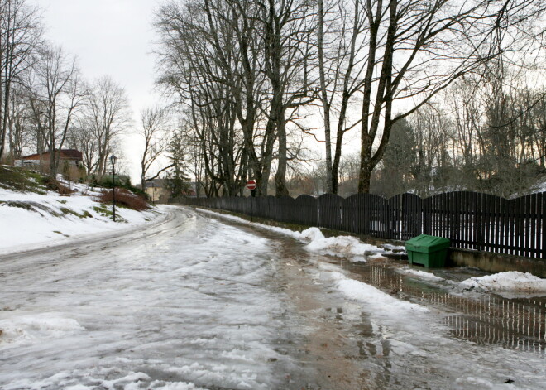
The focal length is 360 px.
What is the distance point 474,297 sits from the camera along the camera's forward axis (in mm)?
6133

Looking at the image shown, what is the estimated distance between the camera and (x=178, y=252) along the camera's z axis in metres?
10.3

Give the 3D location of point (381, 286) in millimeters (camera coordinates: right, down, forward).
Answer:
(2079, 1755, 6883)

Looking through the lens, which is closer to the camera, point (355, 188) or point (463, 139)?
point (463, 139)

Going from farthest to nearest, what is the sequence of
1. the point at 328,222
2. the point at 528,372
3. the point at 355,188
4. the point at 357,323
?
1. the point at 355,188
2. the point at 328,222
3. the point at 357,323
4. the point at 528,372

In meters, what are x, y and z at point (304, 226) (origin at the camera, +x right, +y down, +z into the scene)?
(1.64, 1.62, 18.59)

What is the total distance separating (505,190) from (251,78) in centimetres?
1924

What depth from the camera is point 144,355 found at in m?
3.49

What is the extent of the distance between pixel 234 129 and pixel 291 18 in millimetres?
18214

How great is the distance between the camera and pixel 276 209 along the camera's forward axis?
24312 millimetres

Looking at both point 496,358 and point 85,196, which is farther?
point 85,196

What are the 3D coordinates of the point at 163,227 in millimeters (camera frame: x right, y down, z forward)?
(-6081, 1790, 19984)

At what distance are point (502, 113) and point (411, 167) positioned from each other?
136 feet

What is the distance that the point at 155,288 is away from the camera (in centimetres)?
621

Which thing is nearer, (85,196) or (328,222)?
(328,222)

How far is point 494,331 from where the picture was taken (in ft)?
14.7

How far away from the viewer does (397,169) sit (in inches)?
1906

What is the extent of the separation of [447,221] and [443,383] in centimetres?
731

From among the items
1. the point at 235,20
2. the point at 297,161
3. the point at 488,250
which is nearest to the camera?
the point at 488,250

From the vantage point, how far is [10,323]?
13.9 ft

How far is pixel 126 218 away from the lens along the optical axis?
2300cm

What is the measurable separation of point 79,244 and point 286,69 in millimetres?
15272

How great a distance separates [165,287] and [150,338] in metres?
2.39
